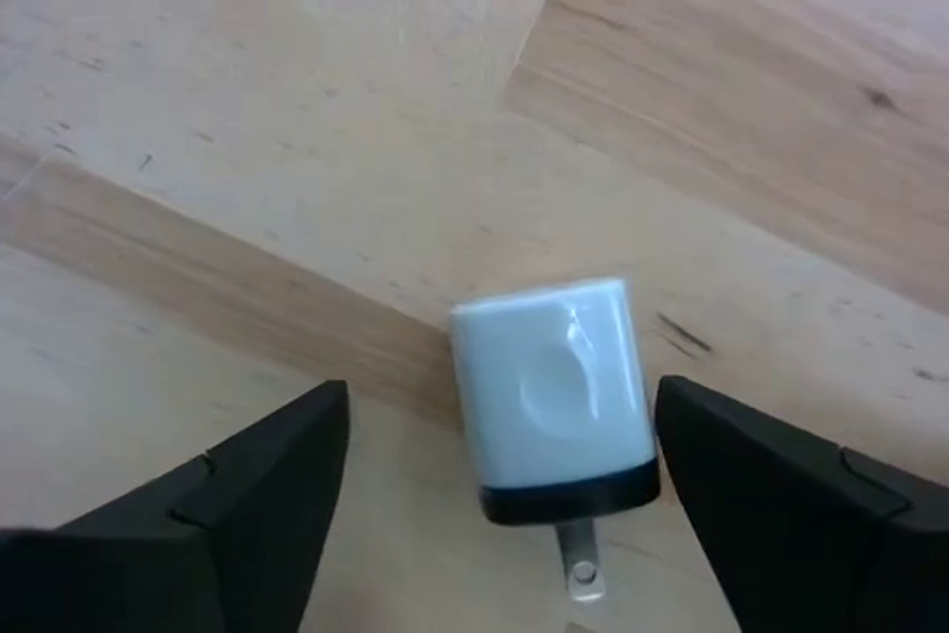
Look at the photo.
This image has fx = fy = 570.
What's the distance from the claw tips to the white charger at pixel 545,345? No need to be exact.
Around 2 cm

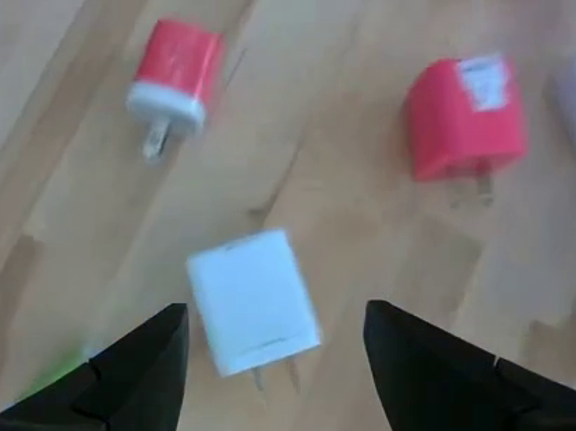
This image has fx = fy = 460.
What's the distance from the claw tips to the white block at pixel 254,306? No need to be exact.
Around 5 cm

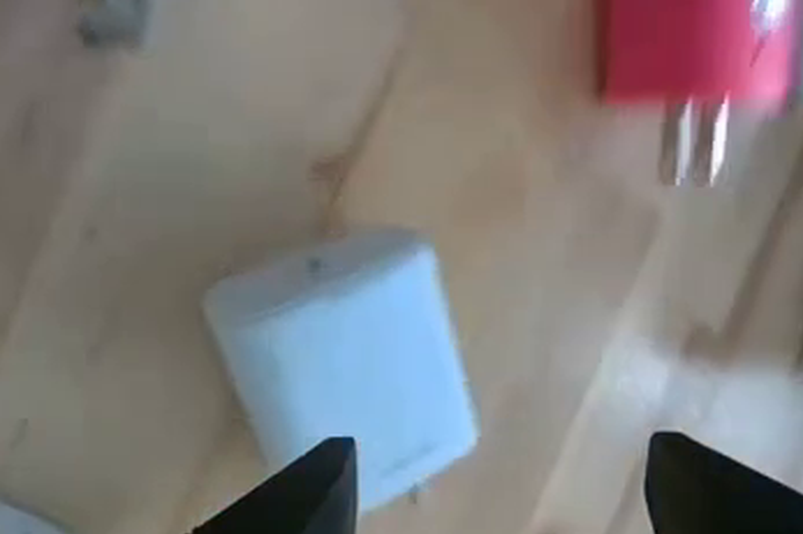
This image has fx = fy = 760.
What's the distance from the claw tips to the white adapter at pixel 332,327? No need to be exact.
Around 4 cm

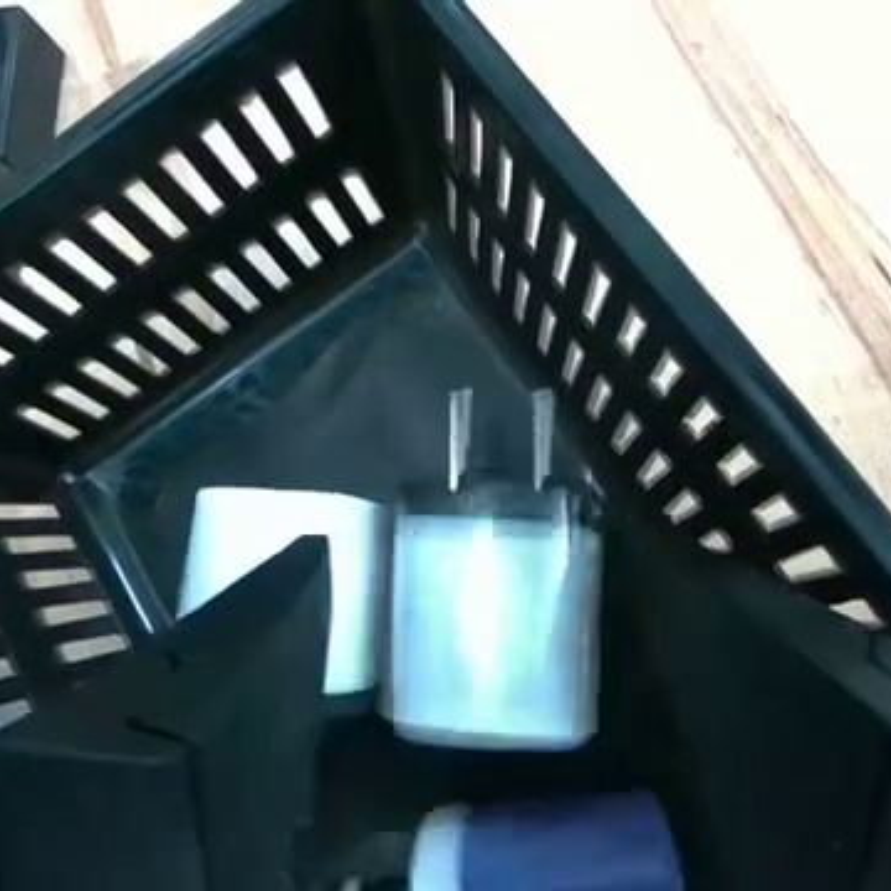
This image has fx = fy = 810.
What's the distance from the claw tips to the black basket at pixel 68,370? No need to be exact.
Around 8 cm

